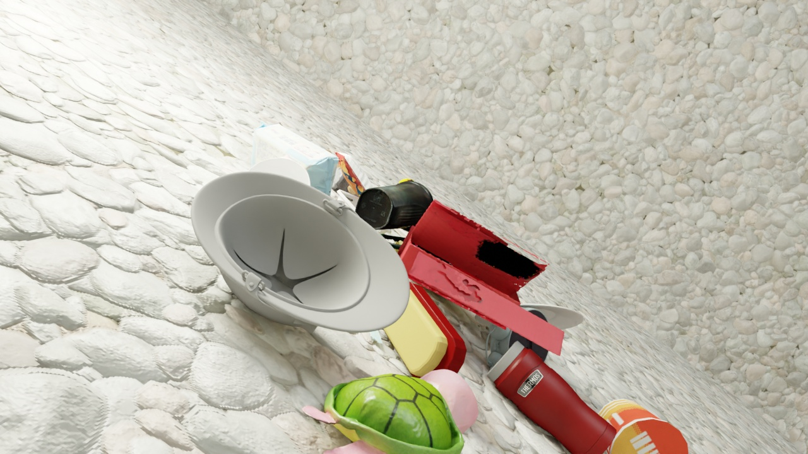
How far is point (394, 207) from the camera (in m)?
1.009
